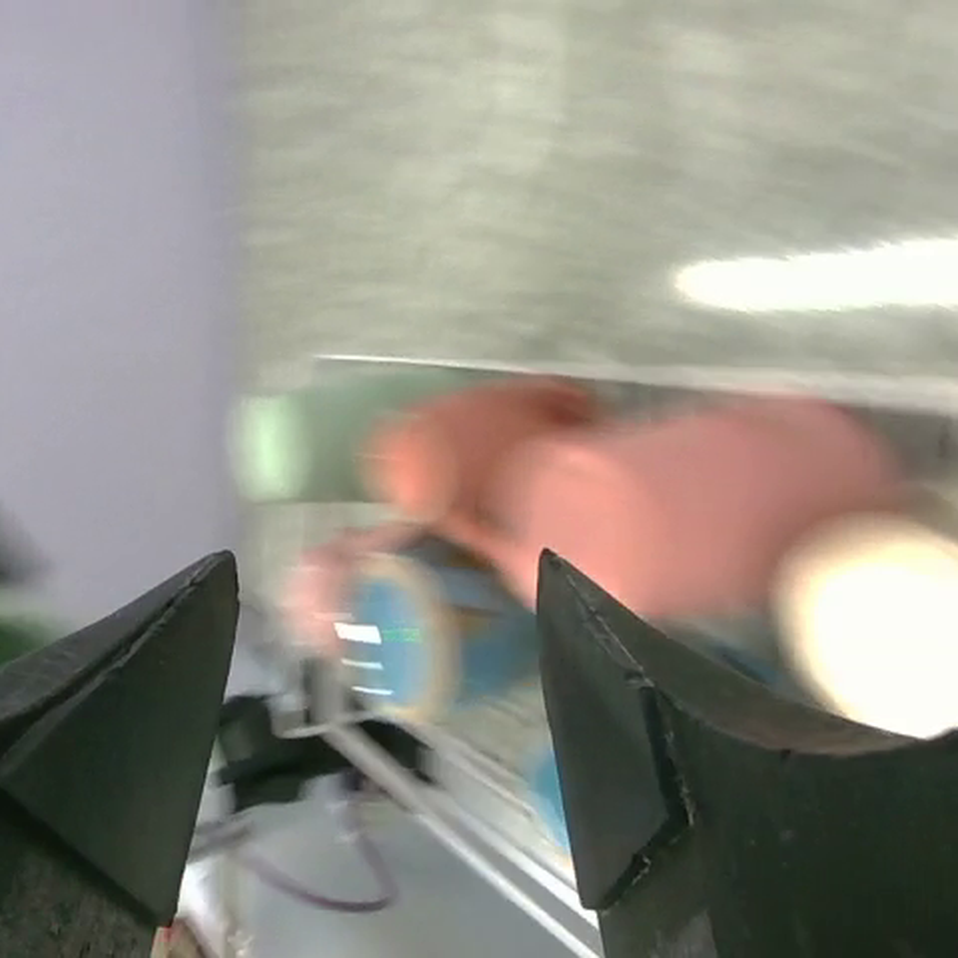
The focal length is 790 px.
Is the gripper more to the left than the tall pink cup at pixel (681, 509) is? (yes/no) Yes
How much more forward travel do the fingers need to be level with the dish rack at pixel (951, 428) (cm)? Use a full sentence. To be level with the dish rack at pixel (951, 428), the gripper must still advance 13.7 cm.
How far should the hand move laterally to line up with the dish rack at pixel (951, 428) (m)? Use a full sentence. Centering the tool tip on the dish rack at pixel (951, 428) calls for a sideways translation of 0.224 m right.
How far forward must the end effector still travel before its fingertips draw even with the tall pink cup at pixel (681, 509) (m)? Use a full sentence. Along the gripper's pointing direction, the tall pink cup at pixel (681, 509) lies ahead of the fingertips by 0.060 m.
